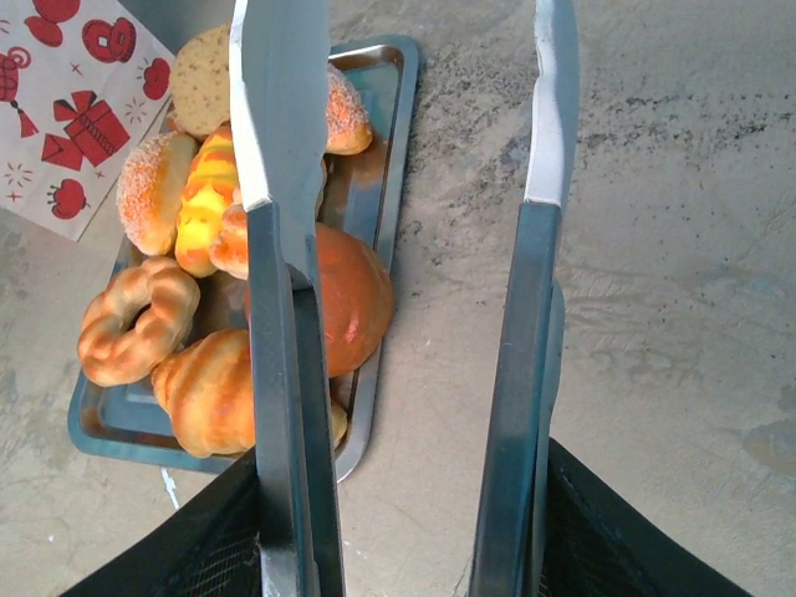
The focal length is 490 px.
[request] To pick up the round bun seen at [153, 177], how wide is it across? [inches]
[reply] For the round bun seen at [153, 177], the width is 2.0 inches.
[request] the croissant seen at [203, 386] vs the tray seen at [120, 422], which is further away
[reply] Seen from the camera, of the croissant seen at [203, 386] and the tray seen at [120, 422] the further one is the tray.
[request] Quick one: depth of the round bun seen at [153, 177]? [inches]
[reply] Measured from the camera, the round bun seen at [153, 177] is 15.0 inches away.
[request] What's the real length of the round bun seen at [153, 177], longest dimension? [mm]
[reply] Physically, the round bun seen at [153, 177] is about 99 millimeters in length.
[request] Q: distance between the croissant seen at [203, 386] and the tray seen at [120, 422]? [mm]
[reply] The distance separating the croissant seen at [203, 386] and the tray seen at [120, 422] is roughly 129 millimeters.
